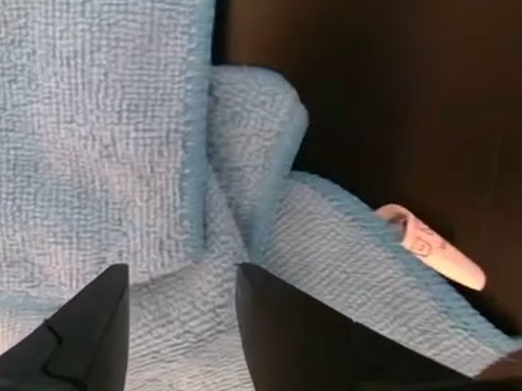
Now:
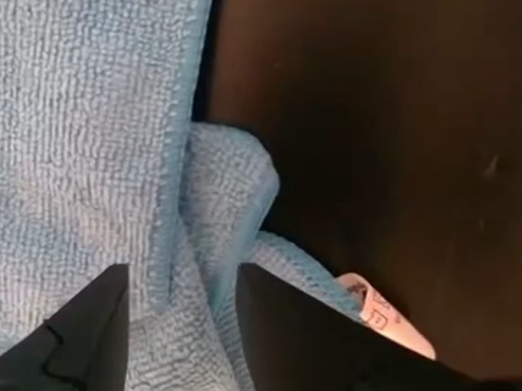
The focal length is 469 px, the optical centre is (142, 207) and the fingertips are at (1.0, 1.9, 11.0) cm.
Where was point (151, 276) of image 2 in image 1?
[185, 225]
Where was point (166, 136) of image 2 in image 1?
[187, 82]
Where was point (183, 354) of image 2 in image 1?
[225, 299]
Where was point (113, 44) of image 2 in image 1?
out of view
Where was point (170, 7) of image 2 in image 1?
out of view
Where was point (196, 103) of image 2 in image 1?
[215, 47]
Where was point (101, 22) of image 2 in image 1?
out of view
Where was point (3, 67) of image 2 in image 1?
[17, 30]
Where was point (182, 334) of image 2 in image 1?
[221, 279]
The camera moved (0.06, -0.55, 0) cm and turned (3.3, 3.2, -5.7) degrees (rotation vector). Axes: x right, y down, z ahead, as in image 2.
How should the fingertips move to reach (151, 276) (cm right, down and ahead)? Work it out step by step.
In image 1: (185, 225)
Lens distortion: small
With the camera's turn undone = (185, 225) rotated by (-3.3, -3.2, 5.7) degrees = (156, 255)
Parallax in y = 255 - 276 = -21 px
Pixels from centre = 255 - 207 = 48 px
Depth = (focal length · move down - pixels from centre · move ahead) / parallax = (469 · (-0.55) - 48 · 0) / (-21) = (-257.95 - 0) / (-21) = -257.95 / (-21) = 12.3 cm
Right of the camera = (x - centre x) · depth / focal length = (151 - 142) · 12.3 / 469 = 0.2 cm
Down from the camera = (y - centre y) · depth / focal length = (276 - 207) · 12.3 / 469 = 1.8 cm
Offset = (right, down, depth) - fingertips = (0.2, 1.8, 12.3) - (1.0, 1.9, 11.0) = (-0.8, -0.1, 1.3) cm
Between the fingers? maybe
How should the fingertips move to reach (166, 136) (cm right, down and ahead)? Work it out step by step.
In image 1: (187, 82)
Lens distortion: small
With the camera's turn undone = (187, 82) rotated by (-3.3, -3.2, 5.7) degrees = (171, 115)
Parallax in y = 115 - 136 = -21 px
Pixels from centre = 115 - 207 = -92 px
Depth = (focal length · move down - pixels from centre · move ahead) / parallax = (469 · (-0.55) - (-92) · 0) / (-21) = (-257.95 - 0) / (-21) = -257.95 / (-21) = 12.3 cm
Right of the camera = (x - centre x) · depth / focal length = (166 - 142) · 12.3 / 469 = 0.6 cm
Down from the camera = (y - centre y) · depth / focal length = (136 - 207) · 12.3 / 469 = -1.9 cm
Offset = (right, down, depth) - fingertips = (0.6, -1.9, 12.3) - (1.0, 1.9, 11.0) = (-0.4, -3.8, 1.3) cm
Between the fingers? no
